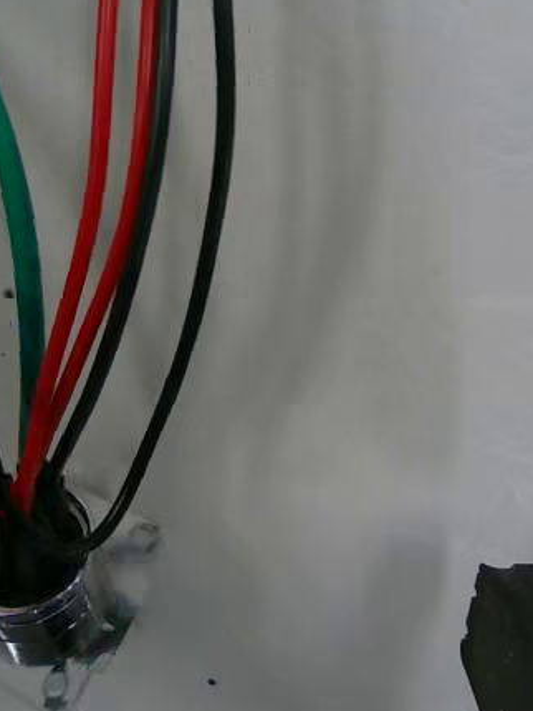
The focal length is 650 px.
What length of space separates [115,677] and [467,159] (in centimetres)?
12.1

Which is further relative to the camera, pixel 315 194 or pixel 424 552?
pixel 424 552

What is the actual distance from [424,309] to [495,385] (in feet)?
0.061

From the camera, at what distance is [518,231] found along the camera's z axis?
0.108m

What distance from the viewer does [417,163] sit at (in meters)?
0.105

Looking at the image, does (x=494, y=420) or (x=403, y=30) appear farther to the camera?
(x=494, y=420)

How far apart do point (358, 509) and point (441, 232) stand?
5.3 centimetres

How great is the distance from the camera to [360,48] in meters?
0.099

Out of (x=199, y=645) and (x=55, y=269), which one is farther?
(x=199, y=645)

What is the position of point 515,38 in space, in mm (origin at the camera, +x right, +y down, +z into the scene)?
(38, -49, 98)

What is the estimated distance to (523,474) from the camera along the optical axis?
0.400 feet

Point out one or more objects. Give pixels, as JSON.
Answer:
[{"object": "socket", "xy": [32, 590]}]

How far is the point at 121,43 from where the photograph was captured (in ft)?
0.323

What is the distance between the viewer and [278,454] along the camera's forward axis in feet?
0.398

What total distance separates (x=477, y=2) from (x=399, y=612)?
0.109 metres

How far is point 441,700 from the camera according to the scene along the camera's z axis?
13.8cm

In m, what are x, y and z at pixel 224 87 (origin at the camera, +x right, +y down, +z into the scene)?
(-0.007, -0.042, 0.099)

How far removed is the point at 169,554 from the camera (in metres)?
0.128
